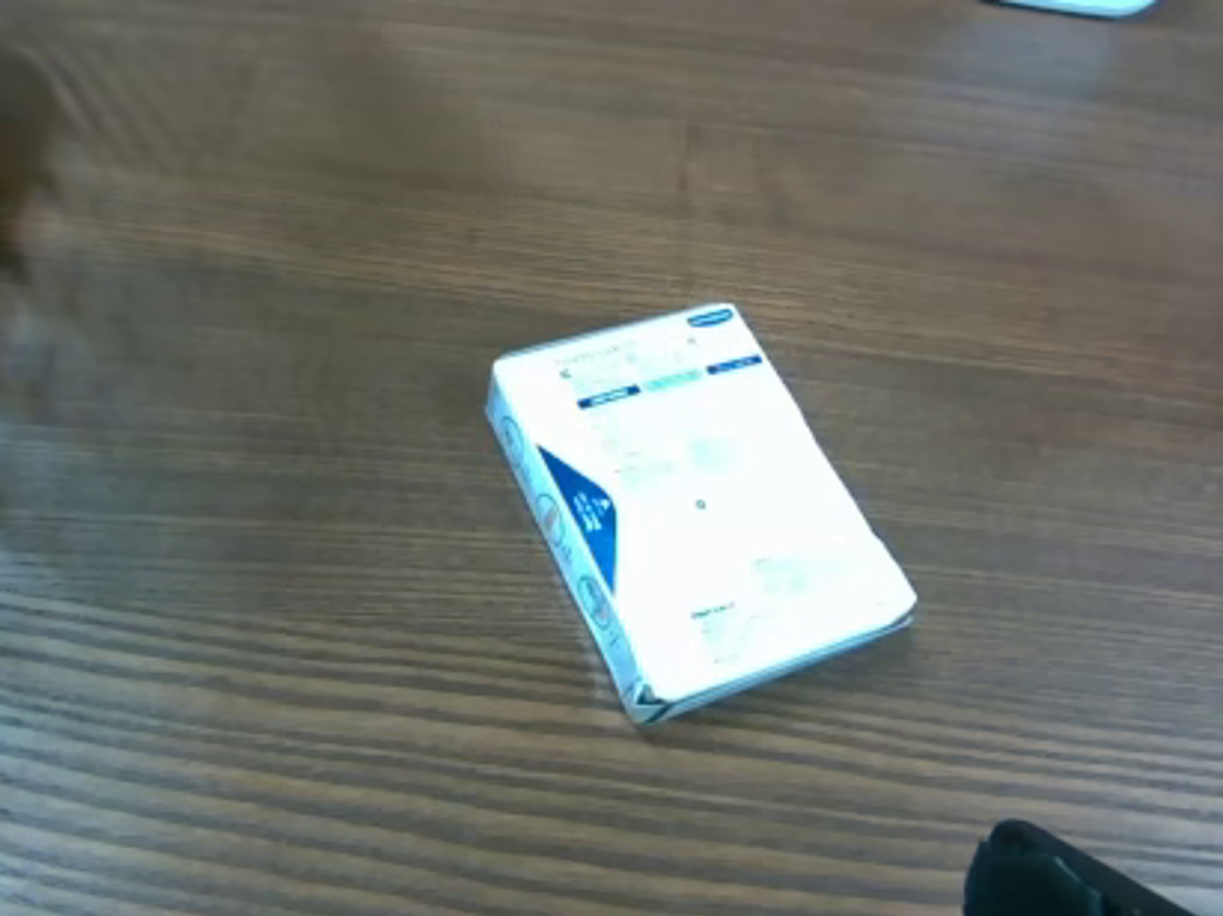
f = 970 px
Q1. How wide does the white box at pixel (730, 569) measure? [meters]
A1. 0.080

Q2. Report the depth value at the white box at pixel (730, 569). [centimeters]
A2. 24.9

